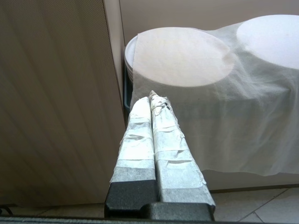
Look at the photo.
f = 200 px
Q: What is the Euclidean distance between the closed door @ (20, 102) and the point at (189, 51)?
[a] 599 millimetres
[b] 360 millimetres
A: [b] 360 millimetres
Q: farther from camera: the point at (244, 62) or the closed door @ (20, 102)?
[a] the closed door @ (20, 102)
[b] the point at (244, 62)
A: [b] the point at (244, 62)
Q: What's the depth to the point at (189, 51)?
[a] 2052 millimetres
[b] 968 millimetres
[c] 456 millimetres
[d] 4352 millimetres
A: [c] 456 millimetres
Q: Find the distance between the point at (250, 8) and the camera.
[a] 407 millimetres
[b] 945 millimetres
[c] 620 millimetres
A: [c] 620 millimetres
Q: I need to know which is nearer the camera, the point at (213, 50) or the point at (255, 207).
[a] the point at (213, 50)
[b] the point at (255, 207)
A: [a] the point at (213, 50)
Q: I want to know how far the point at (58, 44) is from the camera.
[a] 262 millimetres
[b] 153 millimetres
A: [a] 262 millimetres
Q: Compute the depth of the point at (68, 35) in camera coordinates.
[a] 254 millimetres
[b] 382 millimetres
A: [a] 254 millimetres
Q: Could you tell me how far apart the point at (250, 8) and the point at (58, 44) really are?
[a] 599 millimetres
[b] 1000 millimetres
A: [a] 599 millimetres
